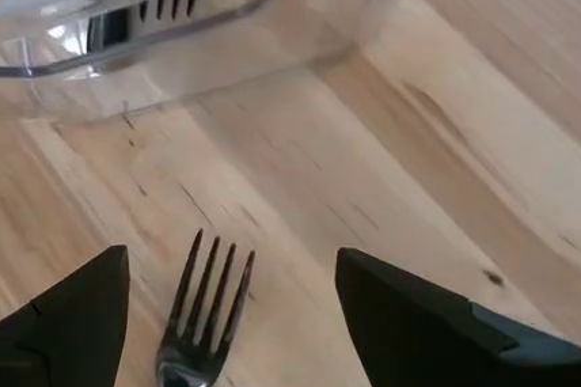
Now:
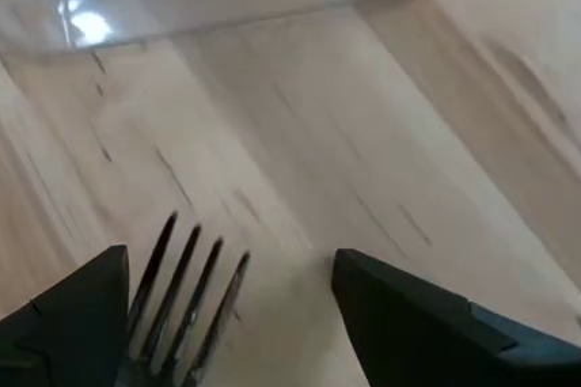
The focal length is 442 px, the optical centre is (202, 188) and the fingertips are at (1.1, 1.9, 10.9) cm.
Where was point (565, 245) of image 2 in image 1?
[471, 222]
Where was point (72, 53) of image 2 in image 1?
[108, 119]
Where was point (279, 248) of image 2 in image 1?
[276, 246]
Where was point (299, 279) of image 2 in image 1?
[293, 267]
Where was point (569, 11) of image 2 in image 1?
[456, 60]
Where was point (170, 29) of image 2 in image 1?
[179, 95]
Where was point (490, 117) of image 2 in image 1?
[412, 138]
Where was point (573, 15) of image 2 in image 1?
[459, 62]
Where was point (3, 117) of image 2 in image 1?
[61, 170]
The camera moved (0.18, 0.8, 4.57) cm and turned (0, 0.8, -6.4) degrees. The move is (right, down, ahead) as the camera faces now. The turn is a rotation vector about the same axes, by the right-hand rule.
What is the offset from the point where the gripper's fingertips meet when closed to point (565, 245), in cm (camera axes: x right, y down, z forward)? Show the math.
Same point in image 1: (471, 222)
Lens distortion: small
With the camera's turn undone = (471, 222) rotated by (0, -0.8, 6.4) degrees = (457, 251)
Disparity in x = 457 − 565 = -108 px
Pixels from centre = 457 − 202 = 255 px
Depth = (focal length × move right − pixels from centre × move ahead) / disparity = (442 × 0.18 − 255 × 4.57) / (-108) = (79.56 − 1165.35) / (-108) = -1085.79 / (-108) = 10.1 cm
Right of the camera = (x − centre x) × depth / focal length = (565 − 202) × 10.1 / 442 = 8.3 cm
Down from the camera = (y − centre y) × depth / focal length = (245 − 188) × 10.1 / 442 = 1.3 cm
From the fingertips = (right, down, depth) − fingertips = (8.3, 1.3, 10.1) − (1.1, 1.9, 10.9) = (7.2, -0.6, -0.8) cm
Between the fingers? no
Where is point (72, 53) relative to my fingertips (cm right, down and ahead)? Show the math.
Same point in image 1: (108, 119)
Lens distortion: small
With the camera's turn undone = (108, 119) rotated by (0, -0.8, 6.4) degrees = (110, 108)
Disparity in y = 108 − 53 = 55 px
Pixels from centre = 108 − 188 = -80 px
Depth = (focal length × move down − pixels from centre × move ahead) / disparity = (442 × 0.8 − (-80) × 4.57) / 55 = (353.6 − (-365.6)) / 55 = 719.2 / 55 = 13.1 cm
Right of the camera = (x − centre x) × depth / focal length = (72 − 202) × 13.1 / 442 = -3.9 cm
Down from the camera = (y − centre y) × depth / focal length = (53 − 188) × 13.1 / 442 = -4.0 cm
From the fingertips = (right, down, depth) − fingertips = (-3.9, -4.0, 13.1) − (1.1, 1.9, 10.9) = (-5.0, -5.9, 2.2) cm
Between the fingers? no
